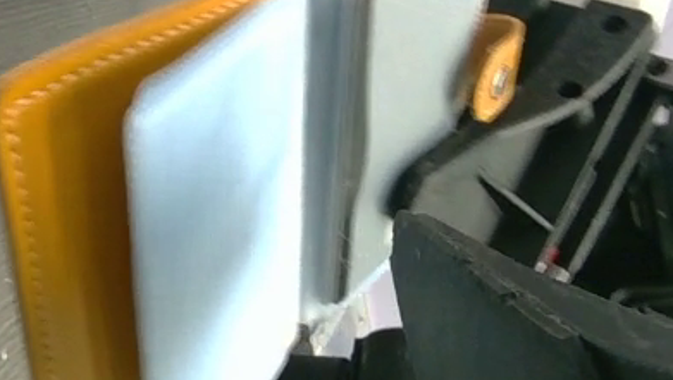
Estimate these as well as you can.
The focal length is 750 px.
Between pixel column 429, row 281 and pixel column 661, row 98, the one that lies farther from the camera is pixel column 661, row 98.
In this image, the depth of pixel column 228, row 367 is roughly 15 cm.
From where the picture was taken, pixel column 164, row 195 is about 11 cm away.
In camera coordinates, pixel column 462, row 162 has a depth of 21 cm.
